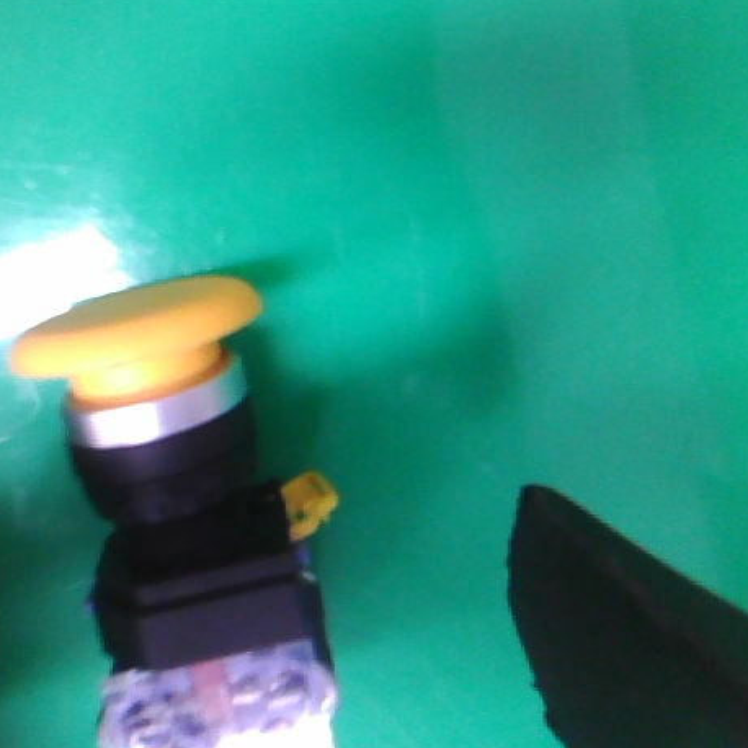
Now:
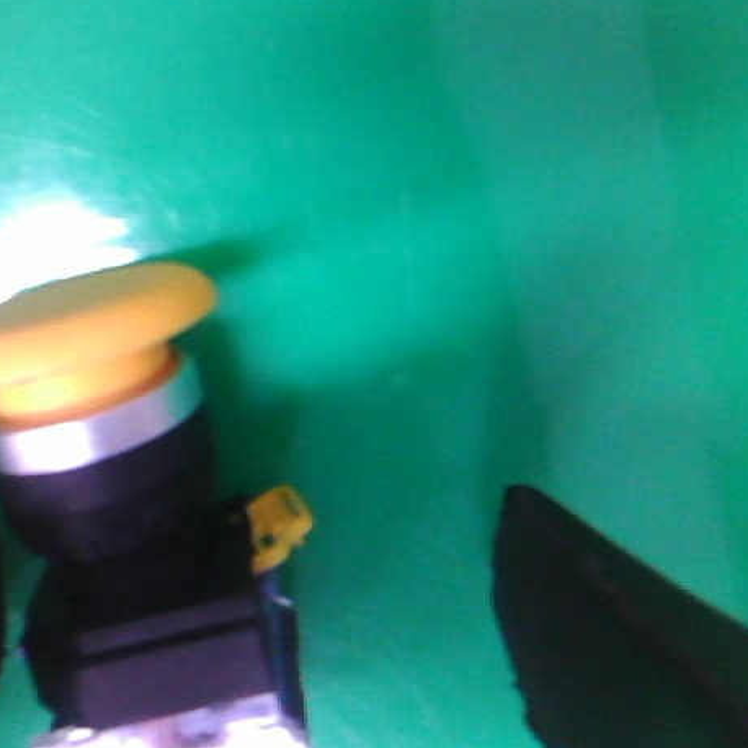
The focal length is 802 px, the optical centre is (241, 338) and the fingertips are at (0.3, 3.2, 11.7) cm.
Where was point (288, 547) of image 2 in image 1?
[317, 521]
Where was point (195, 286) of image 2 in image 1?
[244, 295]
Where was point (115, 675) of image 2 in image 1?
[170, 623]
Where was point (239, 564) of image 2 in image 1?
[278, 531]
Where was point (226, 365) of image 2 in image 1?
[264, 364]
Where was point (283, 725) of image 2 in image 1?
[316, 670]
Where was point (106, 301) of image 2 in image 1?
[176, 304]
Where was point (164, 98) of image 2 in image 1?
[210, 137]
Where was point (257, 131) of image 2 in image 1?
[289, 166]
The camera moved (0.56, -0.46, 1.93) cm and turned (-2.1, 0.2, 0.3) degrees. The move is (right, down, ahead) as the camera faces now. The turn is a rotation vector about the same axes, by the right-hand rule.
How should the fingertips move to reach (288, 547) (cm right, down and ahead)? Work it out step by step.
Same point in image 1: (317, 521)
Lens distortion: small
Without the rotation = (317, 521) rotated by (2.1, -0.2, -0.3) degrees = (314, 490)
Shift in y = 490 - 547 = -57 px
Pixels from centre = 490 - 338 = 152 px
Depth = (focal length · move down - pixels from centre · move ahead) / shift = (802 · (-0.46) - 152 · 1.93) / (-57) = (-368.92 - 293.36) / (-57) = -662.28 / (-57) = 11.6 cm
Right of the camera = (x - centre x) · depth / focal length = (288 - 241) · 11.6 / 802 = 0.7 cm
Down from the camera = (y - centre y) · depth / focal length = (547 - 338) · 11.6 / 802 = 3.0 cm
From the fingertips = (right, down, depth) - fingertips = (0.7, 3.0, 11.6) - (0.3, 3.2, 11.7) = (0.4, -0.2, -0.1) cm
If I closed now, would that point be between the fingertips? yes
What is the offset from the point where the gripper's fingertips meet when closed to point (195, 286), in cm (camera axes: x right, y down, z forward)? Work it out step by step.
Same point in image 1: (244, 295)
Lens distortion: small
Without the rotation = (244, 295) rotated by (2.1, -0.2, -0.3) degrees = (241, 265)
Shift in x = 241 - 195 = 46 px
Pixels from centre = 241 - 241 = 0 px
Depth = (focal length · move right - pixels from centre · move ahead) / shift = (802 · 0.56 - 0 · 1.93) / 46 = (449.12 - 0) / 46 = 449.12 / 46 = 9.8 cm
Right of the camera = (x - centre x) · depth / focal length = (195 - 241) · 9.8 / 802 = -0.6 cm
Down from the camera = (y - centre y) · depth / focal length = (286 - 338) · 9.8 / 802 = -0.6 cm
From the fingertips = (right, down, depth) - fingertips = (-0.6, -0.6, 9.8) - (0.3, 3.2, 11.7) = (-0.9, -3.8, -1.9) cm
If I closed now, would that point be between the fingertips? no
